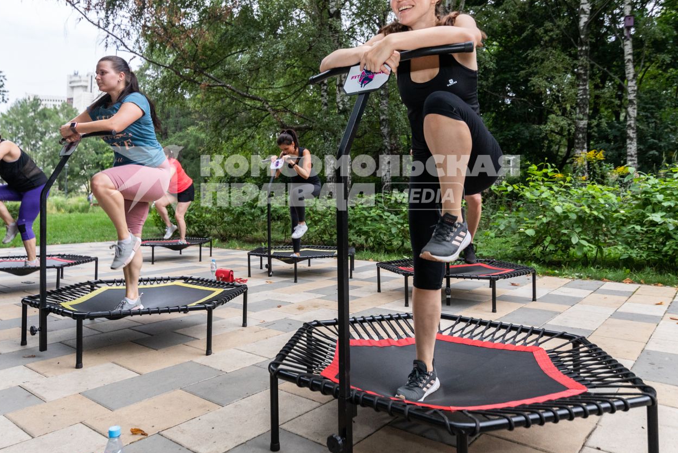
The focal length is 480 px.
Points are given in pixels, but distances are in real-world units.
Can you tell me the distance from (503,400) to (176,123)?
86.4 ft

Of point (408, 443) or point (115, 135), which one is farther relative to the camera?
point (115, 135)

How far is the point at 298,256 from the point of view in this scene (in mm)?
5177

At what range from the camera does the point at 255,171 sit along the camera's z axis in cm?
1222

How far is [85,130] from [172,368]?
1.27 metres

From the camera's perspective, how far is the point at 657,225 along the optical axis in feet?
16.3

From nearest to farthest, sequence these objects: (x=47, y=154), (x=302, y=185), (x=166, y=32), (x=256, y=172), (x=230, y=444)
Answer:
(x=230, y=444) → (x=302, y=185) → (x=166, y=32) → (x=256, y=172) → (x=47, y=154)

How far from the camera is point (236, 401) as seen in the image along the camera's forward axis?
2.00m

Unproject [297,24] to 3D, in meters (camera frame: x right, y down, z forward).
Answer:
(-0.77, -3.75, 8.56)

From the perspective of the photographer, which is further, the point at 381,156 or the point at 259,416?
the point at 381,156

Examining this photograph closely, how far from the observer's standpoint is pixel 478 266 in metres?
4.17

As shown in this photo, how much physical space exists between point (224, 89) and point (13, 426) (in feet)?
28.3

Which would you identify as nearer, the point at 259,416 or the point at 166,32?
the point at 259,416

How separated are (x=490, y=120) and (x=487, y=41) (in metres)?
2.32

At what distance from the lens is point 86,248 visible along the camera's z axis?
8.22m

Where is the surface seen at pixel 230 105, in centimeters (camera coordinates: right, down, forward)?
(-229, -255, 981)

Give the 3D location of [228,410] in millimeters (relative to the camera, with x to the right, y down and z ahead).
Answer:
(-432, 703, 1911)

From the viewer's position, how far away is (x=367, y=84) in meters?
1.32

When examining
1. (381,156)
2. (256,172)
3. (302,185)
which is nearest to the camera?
(302,185)

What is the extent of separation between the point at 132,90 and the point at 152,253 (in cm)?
434

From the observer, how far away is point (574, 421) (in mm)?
1925

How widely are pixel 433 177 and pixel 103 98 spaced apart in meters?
1.98

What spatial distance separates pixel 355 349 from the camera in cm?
206
